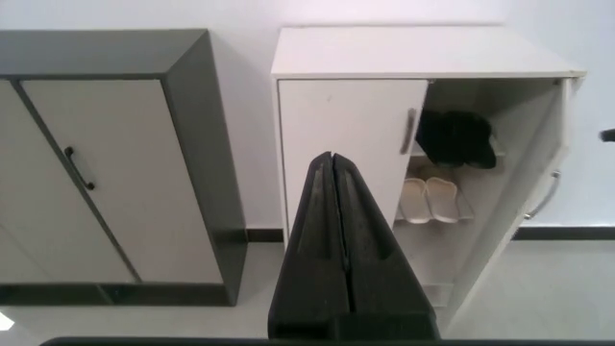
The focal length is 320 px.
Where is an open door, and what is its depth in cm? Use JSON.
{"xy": [525, 201], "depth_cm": 58.0}
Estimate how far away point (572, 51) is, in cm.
71.1
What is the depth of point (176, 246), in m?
0.732
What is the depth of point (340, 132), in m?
0.528
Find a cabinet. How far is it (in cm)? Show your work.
Location: (404, 53)
Edges: (273, 63), (529, 208)
Size in pixels = sqrt((529 - 273)^2 + (208 - 63)^2) = 294 px
Actual size: about 51.3 cm
Depth = focal length * actual size / size in pixels = 320 * 51.3 / 294 = 55.8 cm
